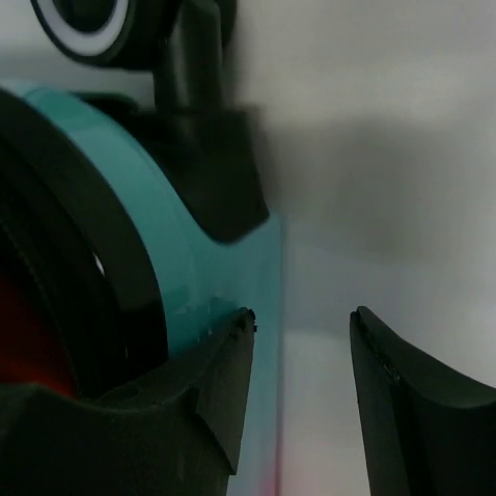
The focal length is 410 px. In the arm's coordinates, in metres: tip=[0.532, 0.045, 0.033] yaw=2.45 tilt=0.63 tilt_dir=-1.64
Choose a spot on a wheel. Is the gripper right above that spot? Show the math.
Wheel: at (98, 19)
Going straight down, the gripper lands at: (333, 269)
Offset right in the picture ~ -0.056 m
Offset up in the picture ~ 0.099 m
Picture right, in the arm's axes = (cos(yaw), sin(yaw)) = (cos(2.45), sin(2.45)) = (-0.770, 0.638)
Picture up, in the arm's axes = (-sin(yaw), cos(yaw)) = (-0.638, -0.770)
Move = offset right * picture right + offset up * picture up = -0.056 * (-0.770, 0.638) + 0.099 * (-0.638, -0.770) = (-0.020, -0.112) m
New position = tip + move = (0.532, 0.045) + (-0.020, -0.112) = (0.512, -0.067) m
Length of the move = sqrt((-0.020)**2 + (-0.112)**2) = 0.114 m
Lined up (within 0.02 m)? 0.114 >= 0.02, so no
